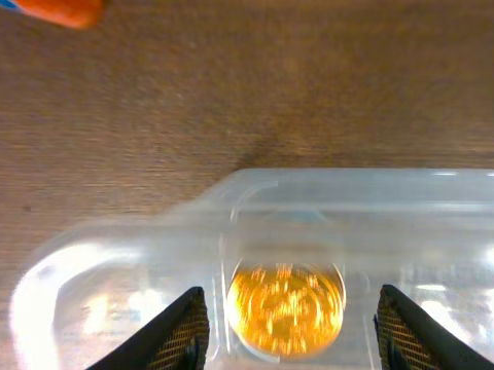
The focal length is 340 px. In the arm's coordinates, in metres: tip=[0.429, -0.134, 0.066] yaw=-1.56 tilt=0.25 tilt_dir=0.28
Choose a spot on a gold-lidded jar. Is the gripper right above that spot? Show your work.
Gold-lidded jar: at (286, 296)
Spot straight below the gripper: (294, 282)
Gap right in the picture ~ -0.002 m
Gap up in the picture ~ -0.005 m
Picture right, in the arm's axes = (cos(yaw), sin(yaw)) = (cos(-1.56), sin(-1.56)) = (0.011, -1.000)
Picture up, in the arm's axes = (-sin(yaw), cos(yaw)) = (1.000, 0.011)
Move = gap right * picture right + gap up * picture up = -0.002 * (0.011, -1.000) + (-0.005) * (1.000, 0.011) = (-0.005, 0.002) m
Target = tip + move = (0.429, -0.134) + (-0.005, 0.002) = (0.424, -0.132) m
Distance to move = sqrt((-0.005)**2 + 0.002**2) = 0.005 m
Lined up (within 0.02 m)? 0.005 < 0.02, so yes
